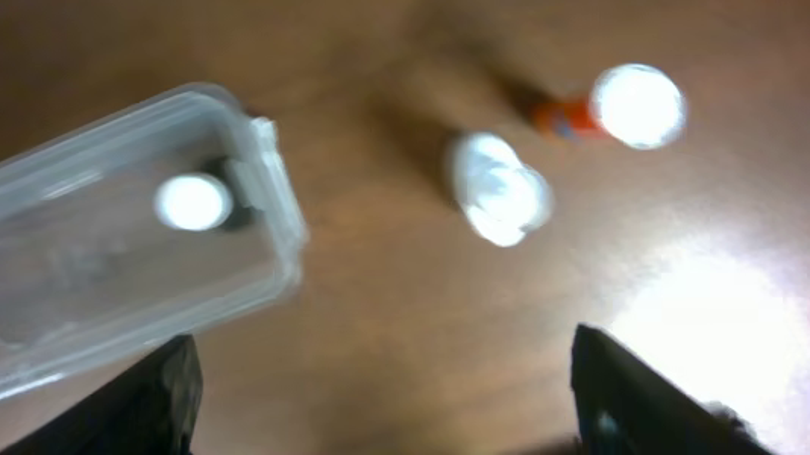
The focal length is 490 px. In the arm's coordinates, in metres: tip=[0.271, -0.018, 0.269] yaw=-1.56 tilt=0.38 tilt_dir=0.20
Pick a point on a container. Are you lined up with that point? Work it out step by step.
Container: at (44, 279)
Where the gripper would land: (394, 204)
Error right in the picture ≈ -0.287 m
Error up in the picture ≈ -0.068 m
Picture right, in the arm's axes = (cos(yaw), sin(yaw)) = (cos(-1.56), sin(-1.56)) = (0.011, -1.000)
Picture up, in the arm's axes = (-sin(yaw), cos(yaw)) = (1.000, 0.011)
Move = error right × picture right + error up × picture up = -0.287 × (0.011, -1.000) + (-0.068) × (1.000, 0.011) = (-0.071, 0.286) m
Target = tip + move = (0.271, -0.018) + (-0.071, 0.286) = (0.200, 0.268) m
Distance to move = √((-0.071)² + 0.286²) = 0.295 m
Lined up (within 0.02 m)? 0.295 ≥ 0.02, so no
